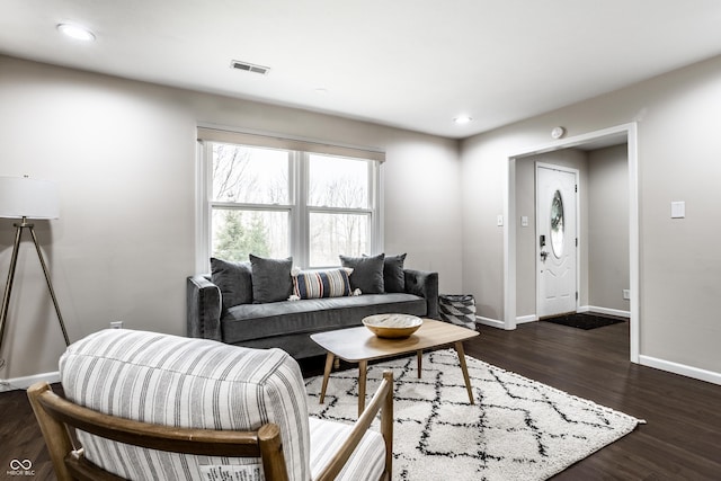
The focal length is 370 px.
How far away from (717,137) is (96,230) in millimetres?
4878

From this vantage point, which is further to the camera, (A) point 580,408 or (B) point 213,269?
(B) point 213,269

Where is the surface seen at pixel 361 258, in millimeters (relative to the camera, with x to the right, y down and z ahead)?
(6, 193, 3984)

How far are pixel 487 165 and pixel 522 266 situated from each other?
137 cm

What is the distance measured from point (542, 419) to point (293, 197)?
2938 millimetres

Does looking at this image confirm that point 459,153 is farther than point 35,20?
Yes

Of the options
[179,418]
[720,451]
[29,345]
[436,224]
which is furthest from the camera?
[436,224]

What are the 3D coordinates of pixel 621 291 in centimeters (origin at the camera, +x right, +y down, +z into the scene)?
(365, 71, 520)

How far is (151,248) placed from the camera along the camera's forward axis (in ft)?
10.6

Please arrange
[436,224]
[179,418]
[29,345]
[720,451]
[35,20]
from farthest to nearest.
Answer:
[436,224] > [29,345] > [35,20] > [720,451] > [179,418]

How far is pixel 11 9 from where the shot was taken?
219 centimetres

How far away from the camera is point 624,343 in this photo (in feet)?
12.7

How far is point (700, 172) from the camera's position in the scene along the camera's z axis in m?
2.89

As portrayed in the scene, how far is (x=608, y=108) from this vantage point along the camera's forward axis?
3451 millimetres

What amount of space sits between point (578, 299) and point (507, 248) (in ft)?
6.46

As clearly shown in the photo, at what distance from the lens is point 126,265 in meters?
3.12

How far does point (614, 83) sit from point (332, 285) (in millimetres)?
3123

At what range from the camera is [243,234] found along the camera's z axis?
3721mm

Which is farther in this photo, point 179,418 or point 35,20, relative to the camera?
point 35,20

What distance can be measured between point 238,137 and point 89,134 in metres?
1.18

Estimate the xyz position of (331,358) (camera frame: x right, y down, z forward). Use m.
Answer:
(-0.18, 0.74, 2.33)

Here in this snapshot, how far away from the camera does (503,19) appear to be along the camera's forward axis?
7.59 ft

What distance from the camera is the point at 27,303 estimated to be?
2783 mm
